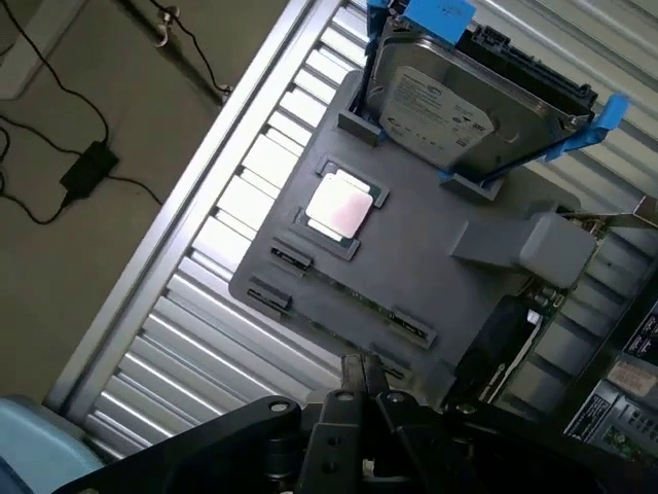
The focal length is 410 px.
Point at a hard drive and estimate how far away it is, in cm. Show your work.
Position in the image: (462, 102)
Edge pixels: (378, 47), (547, 147)
Size in the image = √((547 - 378)² + (147 - 47)²) = 196 px
Physical size ≈ 9.8 cm
Distance from the camera = focal length · physical size / size in the image = 410 · 9.8 / 196 = 20.5 cm
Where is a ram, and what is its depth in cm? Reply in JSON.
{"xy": [345, 291], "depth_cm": 32.5}
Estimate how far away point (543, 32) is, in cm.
32.4
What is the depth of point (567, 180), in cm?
32.8
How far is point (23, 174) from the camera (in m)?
1.181
